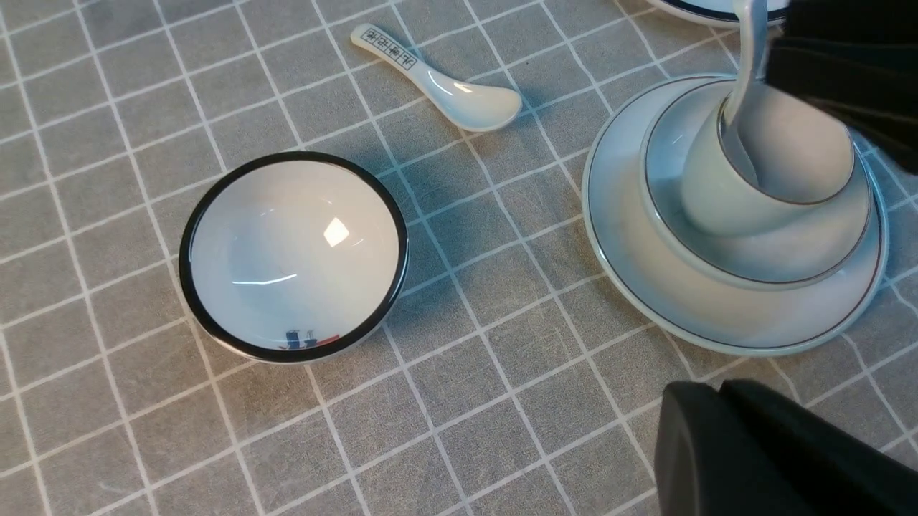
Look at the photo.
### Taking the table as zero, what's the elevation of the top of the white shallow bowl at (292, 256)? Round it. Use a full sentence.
Measured up from the table, the highest point of the white shallow bowl at (292, 256) is at 2 inches.

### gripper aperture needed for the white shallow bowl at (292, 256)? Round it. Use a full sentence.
The breadth of the white shallow bowl at (292, 256) is about 4 inches.

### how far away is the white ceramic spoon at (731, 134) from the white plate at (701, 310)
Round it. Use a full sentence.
Taking depth into account, the white plate at (701, 310) and the white ceramic spoon at (731, 134) are 4 inches apart.

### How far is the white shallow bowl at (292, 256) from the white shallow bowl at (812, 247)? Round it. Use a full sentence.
The distance from the white shallow bowl at (292, 256) to the white shallow bowl at (812, 247) is 11 inches.

